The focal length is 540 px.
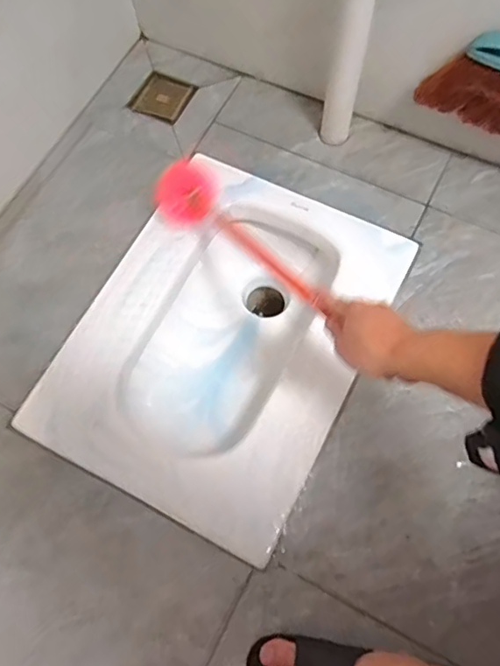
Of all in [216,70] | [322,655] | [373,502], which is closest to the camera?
[322,655]

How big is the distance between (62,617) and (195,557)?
0.176 metres

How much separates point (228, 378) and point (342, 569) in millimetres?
355

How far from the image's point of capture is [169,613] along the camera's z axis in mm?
676

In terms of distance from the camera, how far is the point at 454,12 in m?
0.737

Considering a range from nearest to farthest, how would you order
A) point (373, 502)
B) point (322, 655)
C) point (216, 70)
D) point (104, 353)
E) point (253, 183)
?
point (322, 655), point (373, 502), point (104, 353), point (253, 183), point (216, 70)

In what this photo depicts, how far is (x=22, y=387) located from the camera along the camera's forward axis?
2.627ft

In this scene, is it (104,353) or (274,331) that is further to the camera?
(274,331)

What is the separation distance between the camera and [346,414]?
0.757 metres

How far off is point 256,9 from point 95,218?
423 mm

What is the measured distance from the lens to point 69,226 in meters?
0.892

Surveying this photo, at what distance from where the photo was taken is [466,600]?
2.208 ft

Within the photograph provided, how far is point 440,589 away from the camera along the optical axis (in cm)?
67.8

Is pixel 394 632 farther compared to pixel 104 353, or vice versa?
pixel 104 353

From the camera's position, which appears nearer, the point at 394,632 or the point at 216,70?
the point at 394,632

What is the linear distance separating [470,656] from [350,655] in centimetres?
15.2

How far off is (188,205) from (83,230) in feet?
0.602

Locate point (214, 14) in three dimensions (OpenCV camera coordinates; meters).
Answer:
(-0.059, -0.536, 0.904)

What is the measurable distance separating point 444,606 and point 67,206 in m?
0.800

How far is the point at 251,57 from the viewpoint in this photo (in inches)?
37.07

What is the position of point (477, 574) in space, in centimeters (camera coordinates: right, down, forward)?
(28.3, 30.0, 68.2)

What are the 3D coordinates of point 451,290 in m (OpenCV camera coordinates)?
(0.319, -0.067, 0.863)

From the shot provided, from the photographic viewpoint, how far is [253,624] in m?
0.670
